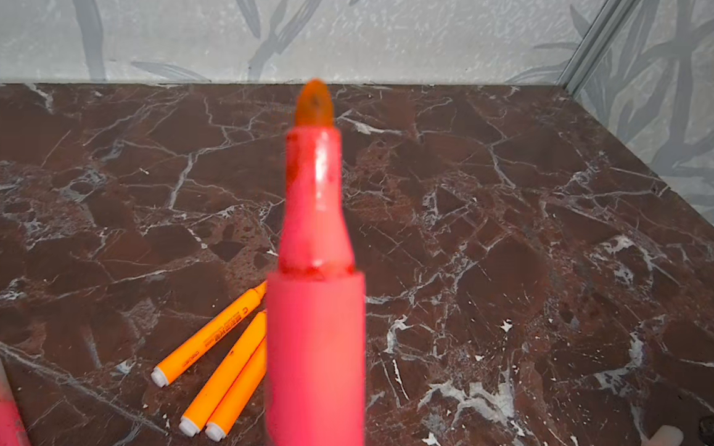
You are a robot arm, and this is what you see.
Question: From where this photo was taken, how far away is the spot at <265, 8>, in cm?
Answer: 55.1 cm

Question: From where this photo was taken, how far away is the spot at <668, 181>, in cm?
Answer: 73.0 cm

Question: From where this photo was taken, how far away is the spot at <293, 271>, in cm?
Answer: 5.8 cm

Question: From where this photo was taken, how far away is the spot at <97, 410>, in cm?
Answer: 25.7 cm

Question: From where this photo was taken, how far away is the spot at <375, 289>, in cm?
Answer: 38.9 cm

Question: From where this photo was taken, how far away is the spot at <557, 424>, in cm?
Answer: 34.7 cm

Question: If I'm looking through this camera, how far away is the spot at <556, 138>, in cm?
Answer: 67.0 cm

